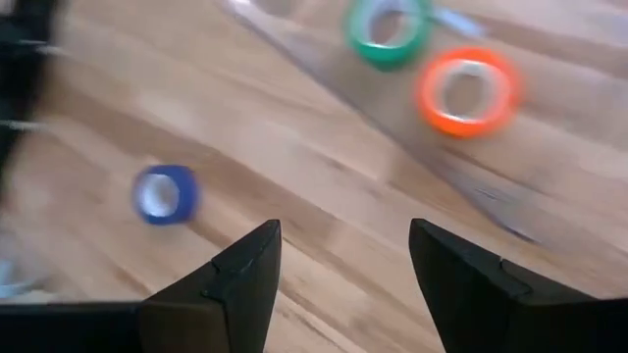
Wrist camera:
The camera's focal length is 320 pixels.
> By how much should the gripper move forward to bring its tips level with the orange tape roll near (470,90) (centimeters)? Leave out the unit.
15.4
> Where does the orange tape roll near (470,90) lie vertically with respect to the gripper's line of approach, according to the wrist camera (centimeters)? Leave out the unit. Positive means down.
-3.2
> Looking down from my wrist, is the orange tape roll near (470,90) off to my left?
No
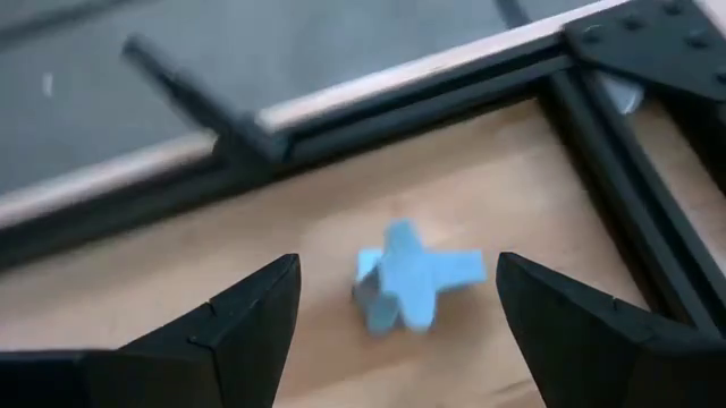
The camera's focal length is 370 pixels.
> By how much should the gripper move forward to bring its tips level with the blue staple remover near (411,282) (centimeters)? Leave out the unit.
0.8
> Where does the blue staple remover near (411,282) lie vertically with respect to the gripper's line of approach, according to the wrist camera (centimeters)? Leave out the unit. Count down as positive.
1.1
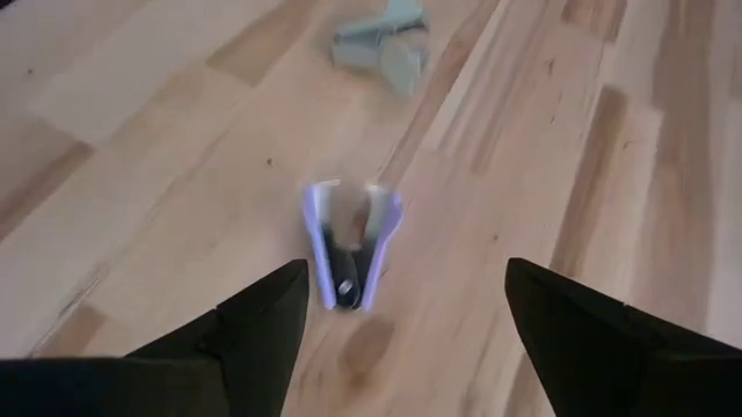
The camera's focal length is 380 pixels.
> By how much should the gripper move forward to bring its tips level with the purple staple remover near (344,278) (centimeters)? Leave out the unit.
4.3
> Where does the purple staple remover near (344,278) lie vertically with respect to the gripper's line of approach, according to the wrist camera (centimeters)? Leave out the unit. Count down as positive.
2.8
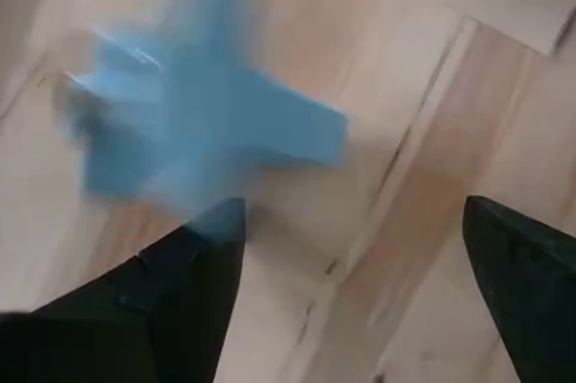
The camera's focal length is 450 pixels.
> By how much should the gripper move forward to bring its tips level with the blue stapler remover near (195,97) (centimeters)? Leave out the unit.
0.7
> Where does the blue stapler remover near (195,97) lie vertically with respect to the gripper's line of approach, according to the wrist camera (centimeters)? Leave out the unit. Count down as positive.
-2.7
